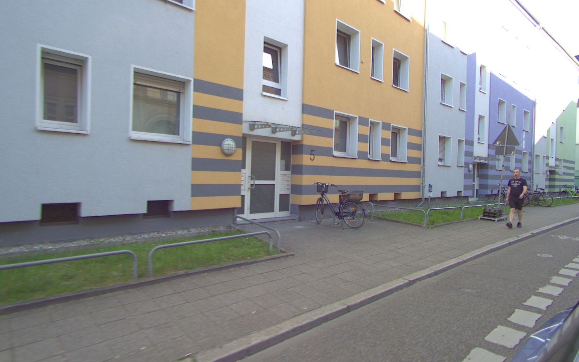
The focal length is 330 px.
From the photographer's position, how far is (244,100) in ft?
26.1

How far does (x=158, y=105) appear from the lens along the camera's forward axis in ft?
23.1

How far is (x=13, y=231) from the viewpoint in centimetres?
509

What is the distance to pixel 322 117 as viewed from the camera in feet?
32.0

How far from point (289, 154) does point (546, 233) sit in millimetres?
7714

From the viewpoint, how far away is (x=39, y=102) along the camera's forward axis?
5.15 meters

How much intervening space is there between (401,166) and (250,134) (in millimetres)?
7110

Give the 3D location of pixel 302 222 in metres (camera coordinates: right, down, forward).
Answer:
(0.36, 1.11, 9.11)

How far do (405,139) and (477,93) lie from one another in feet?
23.8

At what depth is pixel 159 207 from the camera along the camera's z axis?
684 centimetres

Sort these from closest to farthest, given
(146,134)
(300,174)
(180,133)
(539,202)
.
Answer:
(146,134)
(180,133)
(300,174)
(539,202)

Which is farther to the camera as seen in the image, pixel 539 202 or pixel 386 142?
pixel 539 202

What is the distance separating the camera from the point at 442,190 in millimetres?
15288

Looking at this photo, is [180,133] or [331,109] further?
[331,109]

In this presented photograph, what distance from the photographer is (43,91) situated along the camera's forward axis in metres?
5.49

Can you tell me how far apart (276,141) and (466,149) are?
12.1 meters

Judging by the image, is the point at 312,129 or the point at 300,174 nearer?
the point at 312,129

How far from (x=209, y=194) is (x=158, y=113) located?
2025mm

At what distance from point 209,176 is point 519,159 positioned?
22.3m

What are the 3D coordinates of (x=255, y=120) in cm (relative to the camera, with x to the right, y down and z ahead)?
(-86, -146, 814)

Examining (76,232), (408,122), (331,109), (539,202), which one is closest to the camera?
(76,232)

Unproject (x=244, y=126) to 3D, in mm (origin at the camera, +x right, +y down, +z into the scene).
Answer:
(-1103, -1281, 7965)

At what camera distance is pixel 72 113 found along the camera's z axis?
580 cm
